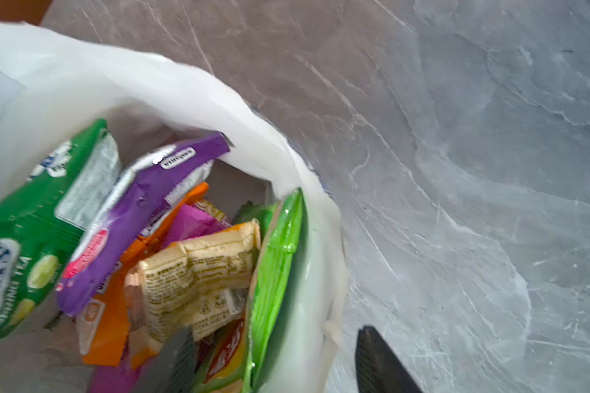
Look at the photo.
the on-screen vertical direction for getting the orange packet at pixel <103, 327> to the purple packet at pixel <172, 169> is up
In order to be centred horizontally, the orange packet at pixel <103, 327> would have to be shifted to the right.
